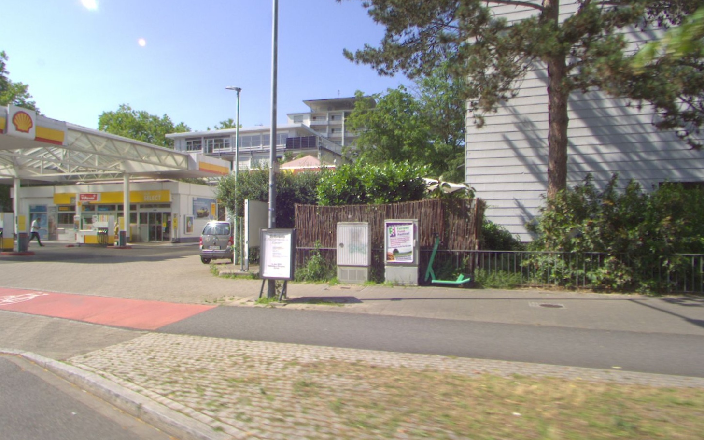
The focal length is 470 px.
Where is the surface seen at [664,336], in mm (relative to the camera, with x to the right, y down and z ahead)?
(4145, 1498, 6648)

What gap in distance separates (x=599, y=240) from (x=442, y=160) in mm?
36053

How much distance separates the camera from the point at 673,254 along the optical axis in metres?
9.78

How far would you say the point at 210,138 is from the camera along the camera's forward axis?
185ft

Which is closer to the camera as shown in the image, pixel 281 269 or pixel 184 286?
pixel 281 269

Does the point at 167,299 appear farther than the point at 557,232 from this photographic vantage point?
No

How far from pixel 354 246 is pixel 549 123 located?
28.0 ft

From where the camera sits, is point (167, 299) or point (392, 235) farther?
point (392, 235)

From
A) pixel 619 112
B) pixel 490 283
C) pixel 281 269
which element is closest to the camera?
pixel 281 269

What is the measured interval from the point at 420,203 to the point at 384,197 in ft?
3.99

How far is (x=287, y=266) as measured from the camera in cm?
871

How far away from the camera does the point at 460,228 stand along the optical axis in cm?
1097

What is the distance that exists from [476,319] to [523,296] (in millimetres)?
2441

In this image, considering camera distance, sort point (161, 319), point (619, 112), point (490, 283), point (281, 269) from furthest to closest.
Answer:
point (619, 112)
point (490, 283)
point (281, 269)
point (161, 319)

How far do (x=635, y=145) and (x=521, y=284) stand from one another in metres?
7.54

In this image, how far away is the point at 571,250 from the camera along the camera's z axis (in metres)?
10.3

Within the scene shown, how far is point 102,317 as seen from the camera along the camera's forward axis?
7.64 m

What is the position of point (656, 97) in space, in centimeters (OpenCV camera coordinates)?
(477, -184, 793)

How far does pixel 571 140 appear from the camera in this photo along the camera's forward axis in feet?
51.1

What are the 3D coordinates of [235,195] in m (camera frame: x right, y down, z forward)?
(-3.74, -0.74, 14.93)

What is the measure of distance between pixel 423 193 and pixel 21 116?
17096mm

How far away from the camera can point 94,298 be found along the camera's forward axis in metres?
9.16

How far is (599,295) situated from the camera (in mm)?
9867
